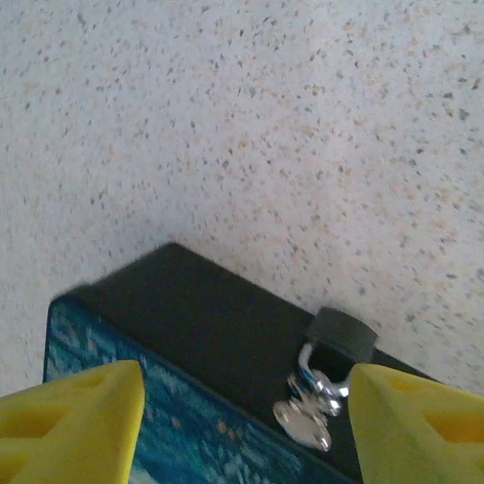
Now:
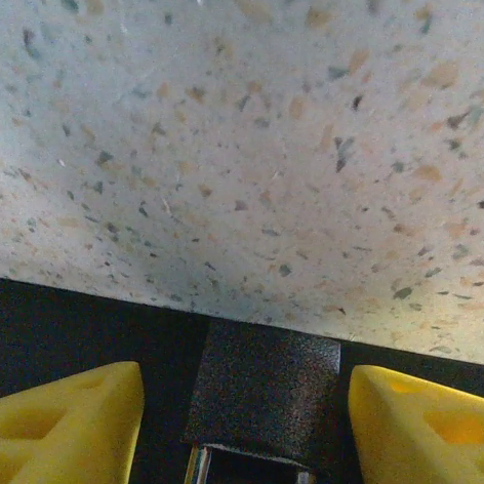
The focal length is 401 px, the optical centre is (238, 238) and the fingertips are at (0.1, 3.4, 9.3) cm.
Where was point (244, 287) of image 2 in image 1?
[338, 296]
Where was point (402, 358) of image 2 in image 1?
[401, 364]
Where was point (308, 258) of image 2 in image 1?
[375, 287]
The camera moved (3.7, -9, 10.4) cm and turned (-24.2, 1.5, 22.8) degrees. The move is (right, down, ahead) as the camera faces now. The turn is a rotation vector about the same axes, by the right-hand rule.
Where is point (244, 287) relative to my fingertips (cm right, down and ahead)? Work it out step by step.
In image 1: (338, 296)
Lens distortion: small
With the camera's turn undone = (338, 296) rotated by (24.2, -1.5, -22.8) degrees = (312, 84)
Parallax in y = 84 − 287 = -203 px
Pixels from centre = 84 − 238 = -154 px
Depth = (focal length × move down − pixels from centre × move ahead) ÷ parallax = (401 × (-9) − (-154) × 10.4) ÷ (-203) = (-3609 − (-1601.6)) ÷ (-203) = -2007.4 ÷ (-203) = 9.9 cm
Right of the camera = (x − centre x) × depth ÷ focal length = (244 − 238) × 9.9 ÷ 401 = 0.1 cm
Down from the camera = (y − centre y) × depth ÷ focal length = (287 − 238) × 9.9 ÷ 401 = 1.2 cm
Offset = (right, down, depth) − fingertips = (0.1, 1.2, 9.9) − (0.1, 3.4, 9.3) = (0.0, -2.2, 0.6) cm
Between the fingers? no
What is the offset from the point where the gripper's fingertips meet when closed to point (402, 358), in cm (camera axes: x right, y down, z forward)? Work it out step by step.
In image 1: (401, 364)
Lens distortion: small
With the camera's turn undone = (401, 364) rotated by (24.2, -1.5, -22.8) degrees = (390, 125)
Parallax in y = 125 − 358 = -233 px
Pixels from centre = 125 − 238 = -113 px
Depth = (focal length × move down − pixels from centre × move ahead) ÷ parallax = (401 × (-9) − (-113) × 10.4) ÷ (-233) = (-3609 − (-1175.2)) ÷ (-233) = -2433.8 ÷ (-233) = 10.4 cm
Right of the camera = (x − centre x) × depth ÷ focal length = (402 − 238) × 10.4 ÷ 401 = 4.3 cm
Down from the camera = (y − centre y) × depth ÷ focal length = (358 − 238) × 10.4 ÷ 401 = 3.1 cm
Offset = (right, down, depth) − fingertips = (4.3, 3.1, 10.4) − (0.1, 3.4, 9.3) = (4.2, -0.3, 1.1) cm
Between the fingers? maybe
